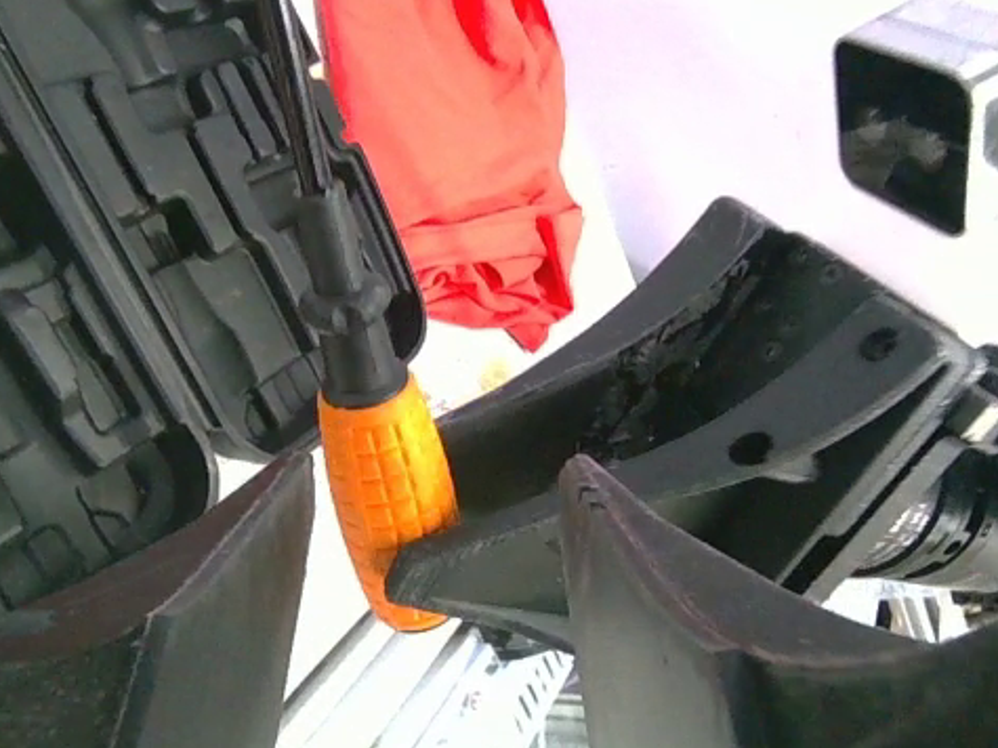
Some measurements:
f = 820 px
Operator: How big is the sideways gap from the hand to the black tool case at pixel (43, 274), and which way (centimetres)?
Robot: left by 13.6 centimetres
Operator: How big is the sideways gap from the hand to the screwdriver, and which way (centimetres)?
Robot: left by 0.8 centimetres
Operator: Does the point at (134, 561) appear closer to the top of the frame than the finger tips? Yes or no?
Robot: no
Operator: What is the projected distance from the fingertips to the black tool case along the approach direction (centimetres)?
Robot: around 12.2 centimetres
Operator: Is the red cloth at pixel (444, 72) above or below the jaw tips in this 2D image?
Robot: above
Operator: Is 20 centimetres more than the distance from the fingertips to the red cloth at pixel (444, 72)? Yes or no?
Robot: no
